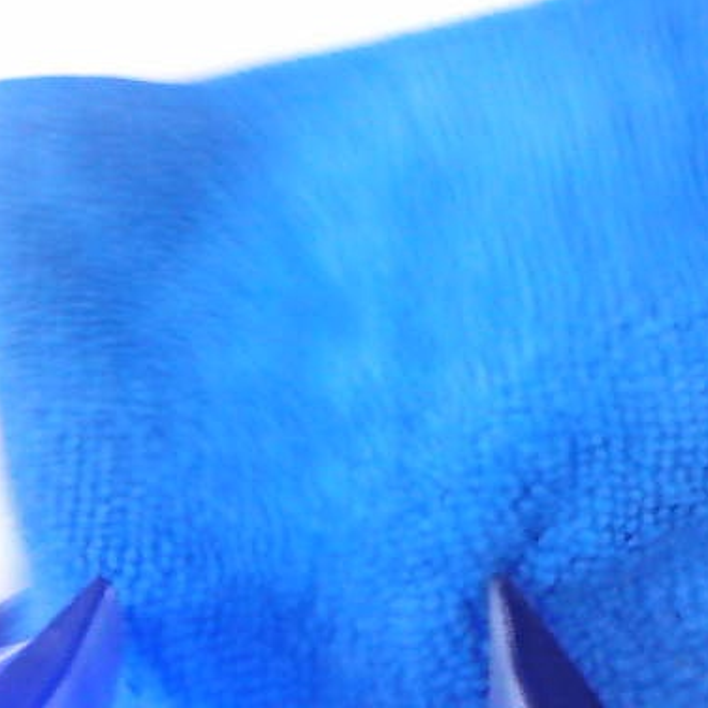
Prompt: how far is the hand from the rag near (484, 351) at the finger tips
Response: approximately 0.042 m

